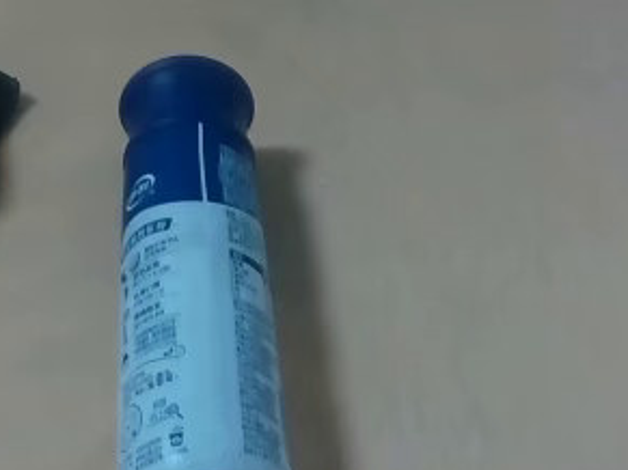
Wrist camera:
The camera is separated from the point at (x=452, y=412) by 44.5 centimetres.
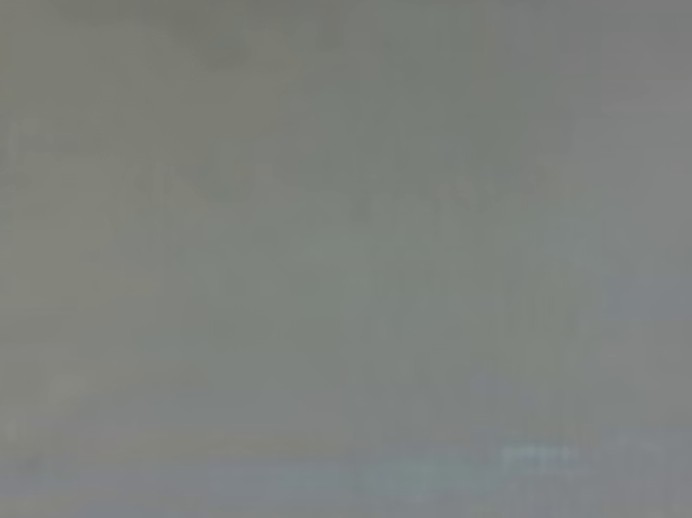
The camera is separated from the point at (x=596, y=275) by 48.4 centimetres.
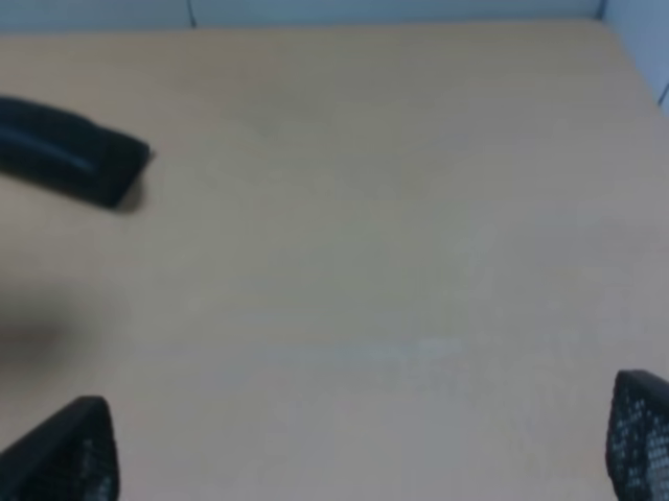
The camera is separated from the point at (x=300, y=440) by 38.0 centimetres.
